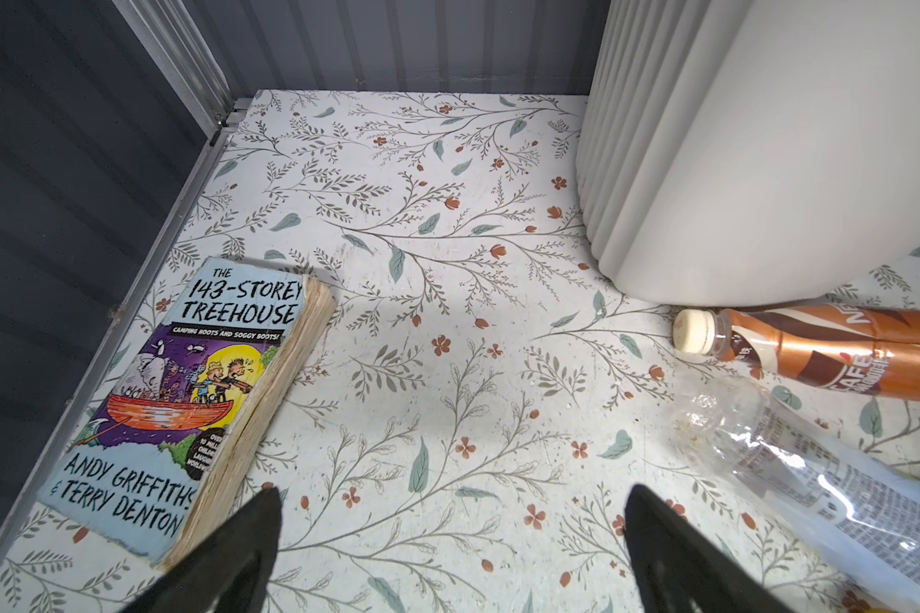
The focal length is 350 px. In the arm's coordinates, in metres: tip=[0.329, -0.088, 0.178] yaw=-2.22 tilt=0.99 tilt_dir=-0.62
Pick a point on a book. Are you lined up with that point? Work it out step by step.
Book: pixel (147, 479)
Going straight down, the gripper lands at: (457, 518)
Gap right in the picture ≈ -0.207 m
Gap up in the picture ≈ 0.023 m
Picture right, in the arm's axes = (cos(yaw), sin(yaw)) = (cos(-2.22), sin(-2.22)) = (-0.605, -0.797)
Picture up, in the arm's axes = (-sin(yaw), cos(yaw)) = (0.797, -0.605)
Move = gap right · picture right + gap up · picture up = -0.207 · (-0.605, -0.797) + 0.023 · (0.797, -0.605) = (0.144, 0.151) m
Goal = tip + move = (0.329, -0.088) + (0.144, 0.151) = (0.473, 0.063) m
Distance to move = √(0.144² + 0.151²) = 0.209 m
Lined up (within 0.02 m)? 0.209 ≥ 0.02, so no
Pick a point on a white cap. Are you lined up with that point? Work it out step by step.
White cap: pixel (695, 322)
Going straight down, the gripper lands at: (457, 518)
Gap right in the picture ≈ 0.182 m
Gap up in the picture ≈ 0.118 m
Picture right, in the arm's axes = (cos(yaw), sin(yaw)) = (cos(-2.22), sin(-2.22)) = (-0.605, -0.797)
Picture up, in the arm's axes = (-sin(yaw), cos(yaw)) = (0.797, -0.605)
Move = gap right · picture right + gap up · picture up = 0.182 · (-0.605, -0.797) + 0.118 · (0.797, -0.605) = (-0.016, -0.216) m
Goal = tip + move = (0.329, -0.088) + (-0.016, -0.216) = (0.313, -0.304) m
Distance to move = √((-0.016)² + (-0.216)²) = 0.217 m
Lined up (within 0.02 m)? 0.217 ≥ 0.02, so no
